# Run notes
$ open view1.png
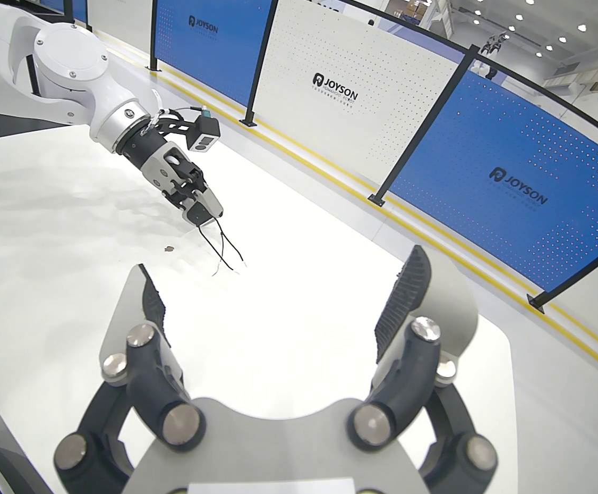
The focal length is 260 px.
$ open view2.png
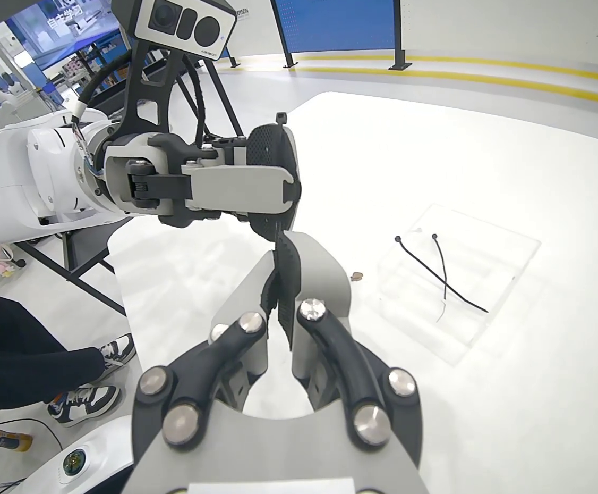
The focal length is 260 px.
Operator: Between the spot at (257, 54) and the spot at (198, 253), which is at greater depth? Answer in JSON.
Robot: {"value": "spot at (257, 54)"}
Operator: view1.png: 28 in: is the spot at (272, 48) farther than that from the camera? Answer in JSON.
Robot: {"value": true}
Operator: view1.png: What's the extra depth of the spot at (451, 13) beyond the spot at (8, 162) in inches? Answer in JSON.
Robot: {"value_in": 159.6}
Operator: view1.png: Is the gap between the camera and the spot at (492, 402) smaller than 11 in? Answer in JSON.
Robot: {"value": false}
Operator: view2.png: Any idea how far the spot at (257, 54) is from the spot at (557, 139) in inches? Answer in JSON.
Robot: {"value_in": 118.8}
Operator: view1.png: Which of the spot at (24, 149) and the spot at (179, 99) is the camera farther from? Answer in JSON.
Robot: {"value": "spot at (179, 99)"}
